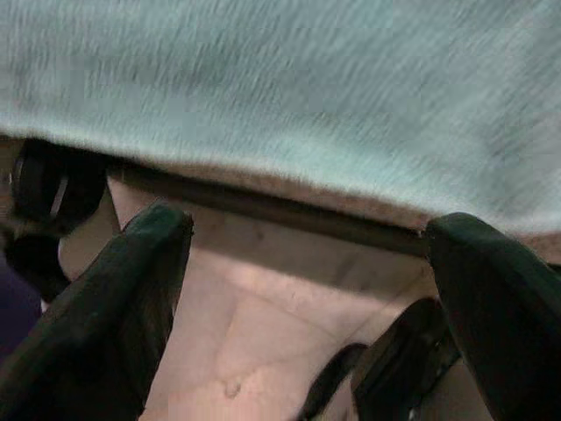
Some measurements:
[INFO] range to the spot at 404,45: 9.1cm
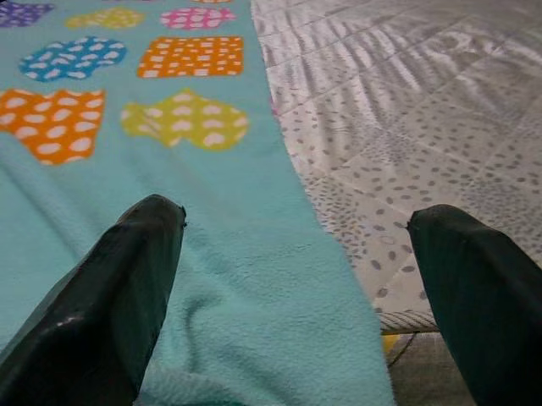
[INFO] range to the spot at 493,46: 53.4cm
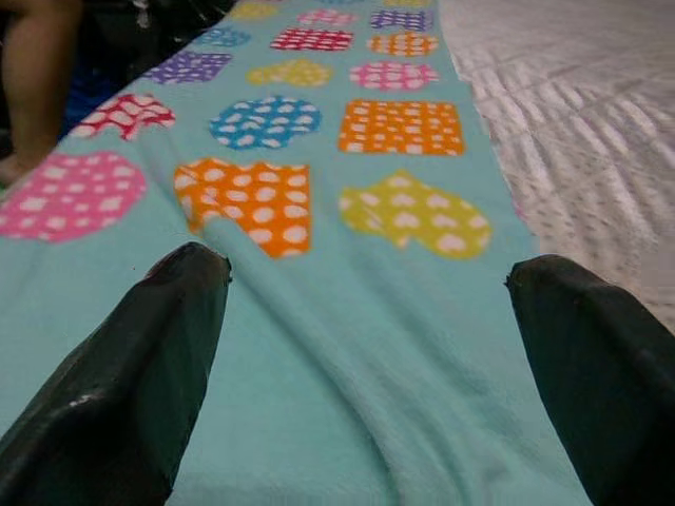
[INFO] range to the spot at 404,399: 22.2cm
